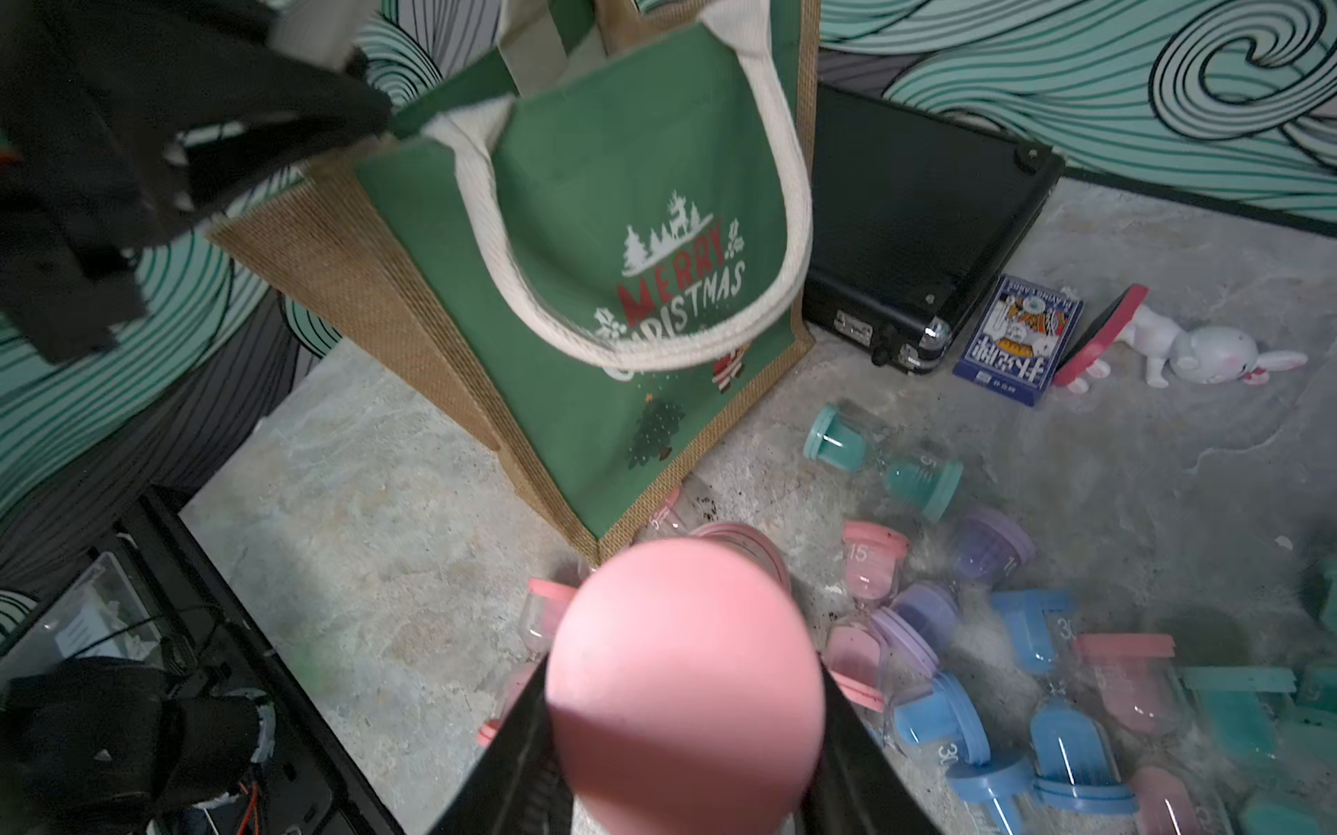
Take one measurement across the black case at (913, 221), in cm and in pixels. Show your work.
Real size ≈ 22.0 cm
Endpoints: (874, 363), (943, 118)
Size in pixels = √((943 - 874)² + (363 - 118)²) = 255 px
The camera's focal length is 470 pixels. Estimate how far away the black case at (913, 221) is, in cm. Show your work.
Depth = focal length · real size / size in pixels = 470 · 22.0 / 255 = 40.5 cm
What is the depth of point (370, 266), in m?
0.177
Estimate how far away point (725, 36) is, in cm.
20.2
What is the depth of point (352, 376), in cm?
50.5
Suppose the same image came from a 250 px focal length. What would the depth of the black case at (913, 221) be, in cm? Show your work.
Depth = focal length · real size / size in pixels = 250 · 22.0 / 255 = 21.6 cm
